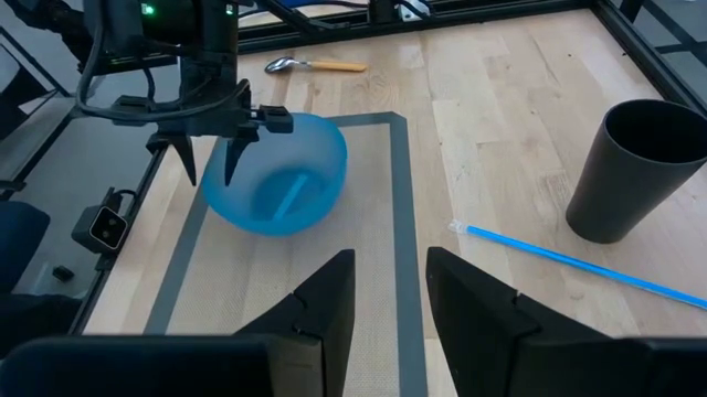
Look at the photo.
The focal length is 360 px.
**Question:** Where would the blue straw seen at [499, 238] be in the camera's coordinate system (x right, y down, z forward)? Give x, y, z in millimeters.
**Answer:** 155, 41, 382

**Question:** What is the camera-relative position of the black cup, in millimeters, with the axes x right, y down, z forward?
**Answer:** 267, -49, 322

